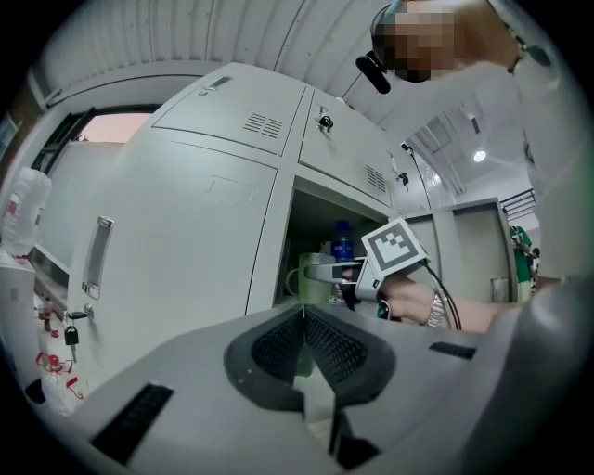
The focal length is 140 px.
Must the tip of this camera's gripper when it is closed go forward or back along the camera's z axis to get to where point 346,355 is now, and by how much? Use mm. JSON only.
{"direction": "back", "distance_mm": 53}

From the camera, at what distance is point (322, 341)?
3.05 inches

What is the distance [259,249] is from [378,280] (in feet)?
0.506

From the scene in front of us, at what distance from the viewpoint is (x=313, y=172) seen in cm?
24.0

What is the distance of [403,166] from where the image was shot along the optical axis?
0.439 meters

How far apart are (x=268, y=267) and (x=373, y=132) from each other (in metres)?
0.587

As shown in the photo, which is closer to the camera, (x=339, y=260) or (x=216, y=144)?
(x=216, y=144)

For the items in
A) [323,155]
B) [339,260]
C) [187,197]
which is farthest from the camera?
[339,260]

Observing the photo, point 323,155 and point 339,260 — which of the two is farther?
point 339,260

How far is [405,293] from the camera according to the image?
0.507 feet

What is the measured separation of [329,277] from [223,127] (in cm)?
31.6

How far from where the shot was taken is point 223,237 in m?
0.157

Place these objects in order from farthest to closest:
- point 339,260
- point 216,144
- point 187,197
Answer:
point 339,260 → point 216,144 → point 187,197

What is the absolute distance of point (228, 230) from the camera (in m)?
0.162

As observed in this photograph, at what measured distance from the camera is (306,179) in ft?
0.755

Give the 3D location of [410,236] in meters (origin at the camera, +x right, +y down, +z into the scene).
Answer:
(0.139, -0.002, 0.147)

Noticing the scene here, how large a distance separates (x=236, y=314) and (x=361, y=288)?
157 millimetres

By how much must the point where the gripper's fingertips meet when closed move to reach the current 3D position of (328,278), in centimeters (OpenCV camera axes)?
(3.8, 1.2, 10.3)

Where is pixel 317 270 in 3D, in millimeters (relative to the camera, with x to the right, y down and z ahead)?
(32, 56, 231)

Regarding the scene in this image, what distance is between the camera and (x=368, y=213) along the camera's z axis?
0.298 m

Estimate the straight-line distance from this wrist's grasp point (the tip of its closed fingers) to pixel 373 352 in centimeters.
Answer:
7.0

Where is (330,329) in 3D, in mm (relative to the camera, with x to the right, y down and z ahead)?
(18, 54, 72)

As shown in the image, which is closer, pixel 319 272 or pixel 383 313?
pixel 383 313

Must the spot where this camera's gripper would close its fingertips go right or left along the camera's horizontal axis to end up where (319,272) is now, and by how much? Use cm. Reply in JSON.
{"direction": "right", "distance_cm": 2.6}

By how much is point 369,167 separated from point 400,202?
5.36 inches

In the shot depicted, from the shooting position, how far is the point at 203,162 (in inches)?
6.54

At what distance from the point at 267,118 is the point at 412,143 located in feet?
15.520
